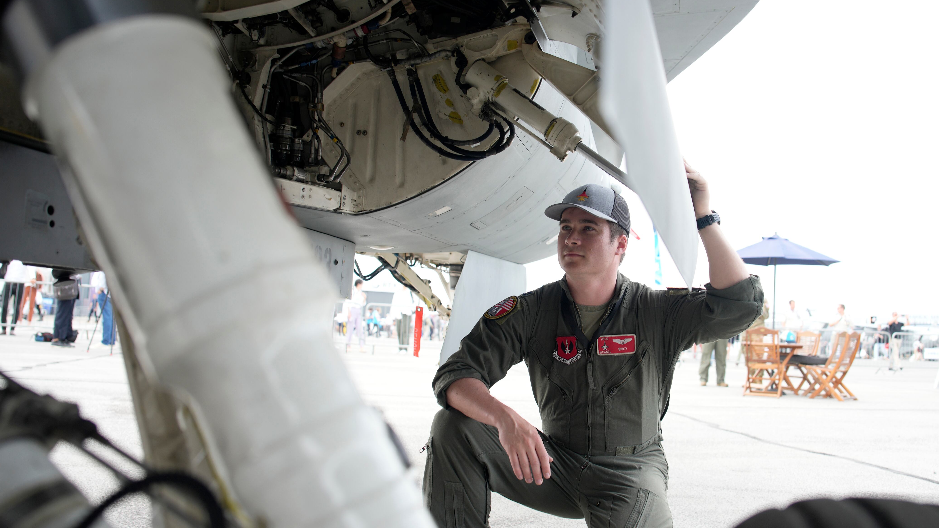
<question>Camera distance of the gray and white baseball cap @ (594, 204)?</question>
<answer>approximately 2.11 metres</answer>
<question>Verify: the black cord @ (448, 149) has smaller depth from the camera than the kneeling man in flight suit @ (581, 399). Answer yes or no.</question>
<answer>no</answer>
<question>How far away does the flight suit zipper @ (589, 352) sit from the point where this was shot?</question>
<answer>approximately 2.00 metres</answer>
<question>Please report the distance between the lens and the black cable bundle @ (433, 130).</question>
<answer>approximately 2.42 metres</answer>
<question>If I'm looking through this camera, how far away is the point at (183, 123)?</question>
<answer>approximately 0.80 metres</answer>
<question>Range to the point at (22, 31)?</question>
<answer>approximately 0.80 metres</answer>
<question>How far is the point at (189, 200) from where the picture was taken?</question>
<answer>approximately 0.78 metres</answer>
